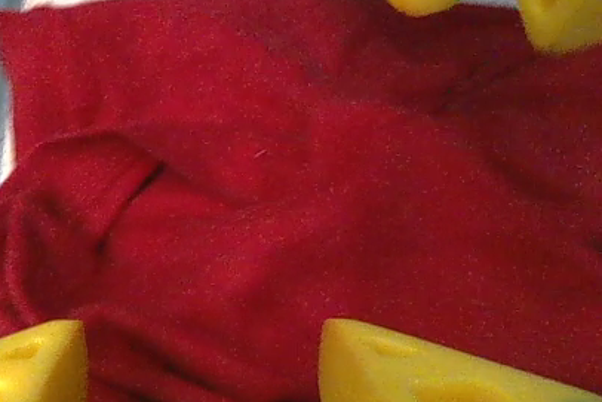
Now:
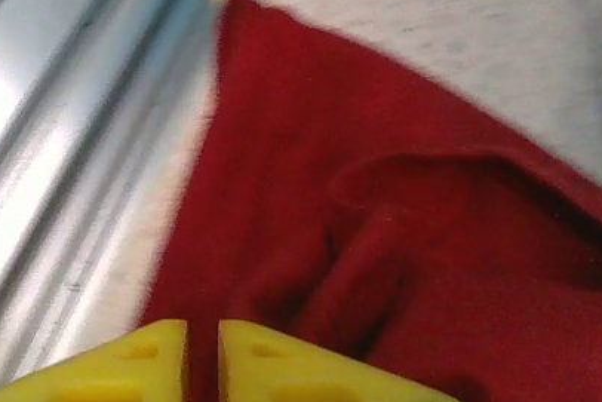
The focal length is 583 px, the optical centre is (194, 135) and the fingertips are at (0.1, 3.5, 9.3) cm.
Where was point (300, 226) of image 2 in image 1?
[128, 180]
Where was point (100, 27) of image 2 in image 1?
out of view
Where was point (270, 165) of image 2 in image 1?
[86, 138]
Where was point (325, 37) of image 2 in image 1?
[82, 10]
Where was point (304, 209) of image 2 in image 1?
[129, 164]
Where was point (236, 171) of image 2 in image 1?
[56, 158]
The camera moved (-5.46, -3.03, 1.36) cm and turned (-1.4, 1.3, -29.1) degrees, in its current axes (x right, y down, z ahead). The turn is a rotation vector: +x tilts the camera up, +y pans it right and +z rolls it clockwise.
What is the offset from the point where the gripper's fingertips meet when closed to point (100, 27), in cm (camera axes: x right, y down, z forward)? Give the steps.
In image 1: out of view, so can't triangulate
Depth: about 17.8 cm
Right of the camera = (x - centre x) * depth / focal length = (100 - 194) * 17.8 / 583 = -2.9 cm
Down from the camera = (y - centre y) * depth / focal length = (27 - 135) * 17.8 / 583 = -3.3 cm
From the fingertips = (right, down, depth) - fingertips = (-2.9, -3.3, 17.8) - (0.1, 3.5, 9.3) = (-3.0, -6.8, 8.5) cm
Between the fingers? no
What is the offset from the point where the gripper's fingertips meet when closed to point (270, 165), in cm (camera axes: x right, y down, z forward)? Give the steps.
In image 1: (86, 138)
Lens distortion: small
Without the rotation = (86, 138) rotated by (1.4, -1.3, 29.1) degrees = (88, 68)
Disparity in x = 88 - 270 = -182 px
Pixels from centre = 88 - 194 = -106 px
Depth = (focal length * move right - pixels from centre * move ahead) / disparity = (583 * (-5.46) - (-106) * 1.36) / (-182) = (-3183.18 - (-144.16)) / (-182) = -3039.02 / (-182) = 16.7 cm
Right of the camera = (x - centre x) * depth / focal length = (270 - 194) * 16.7 / 583 = 2.2 cm
Down from the camera = (y - centre y) * depth / focal length = (165 - 135) * 16.7 / 583 = 0.9 cm
From the fingertips = (right, down, depth) - fingertips = (2.2, 0.9, 16.7) - (0.1, 3.5, 9.3) = (2.1, -2.6, 7.4) cm
Between the fingers? no
